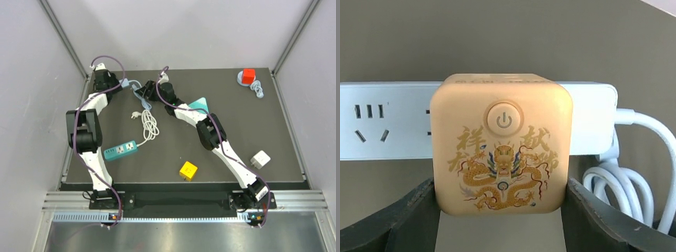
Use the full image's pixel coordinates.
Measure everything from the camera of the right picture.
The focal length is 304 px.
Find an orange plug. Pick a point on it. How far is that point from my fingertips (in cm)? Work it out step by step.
Where the fingertips would meet: pixel (500, 185), depth ≈ 14.9 cm
Orange plug: pixel (501, 142), depth ≈ 12.2 cm
Forward = object depth − fingertip depth = 12.2 − 14.9 = -2.7 cm
Right of the fingertips ≈ 0.0 cm
Down from the fingertips ≈ -2.1 cm
Total distance = √(forward² + right² + down²) = √((-2.7)² + 0.0² + (-2.1)²) = 3.4 cm
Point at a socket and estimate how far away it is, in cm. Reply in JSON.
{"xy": [370, 123], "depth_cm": 17.0}
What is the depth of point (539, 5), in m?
0.272
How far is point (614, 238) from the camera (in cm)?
7.8
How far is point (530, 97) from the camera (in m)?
0.118
